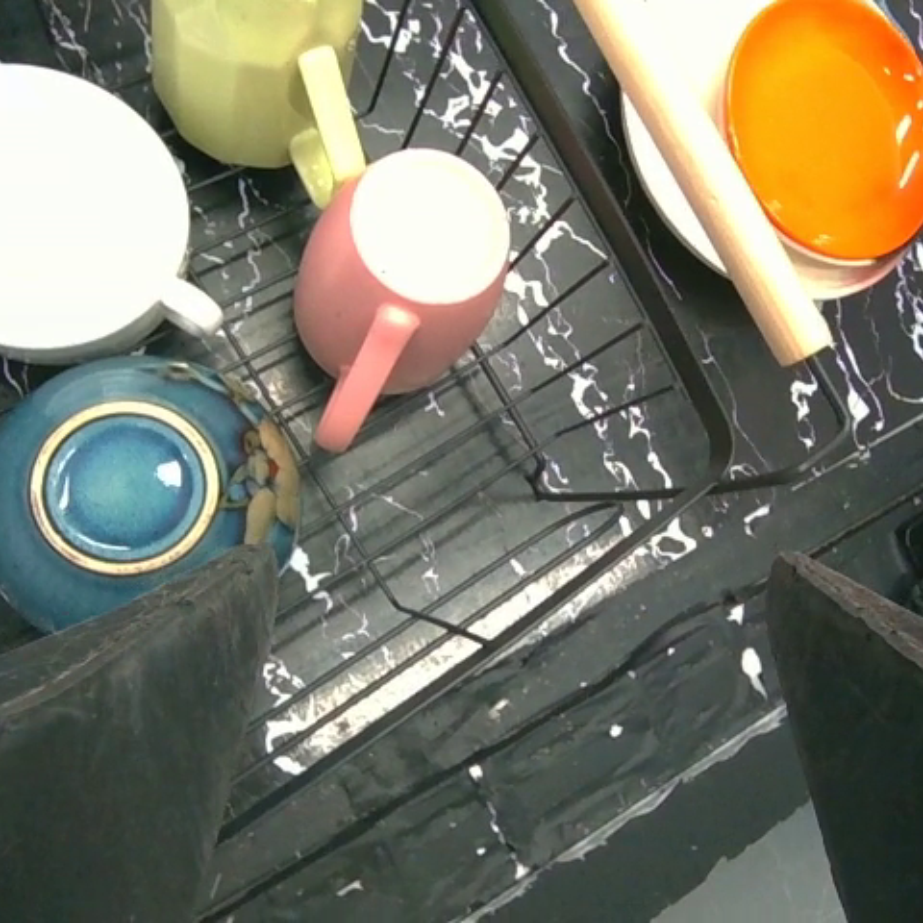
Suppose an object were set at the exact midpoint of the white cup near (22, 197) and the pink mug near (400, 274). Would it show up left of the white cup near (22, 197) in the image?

no

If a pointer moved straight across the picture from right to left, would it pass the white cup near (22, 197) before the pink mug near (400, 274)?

no

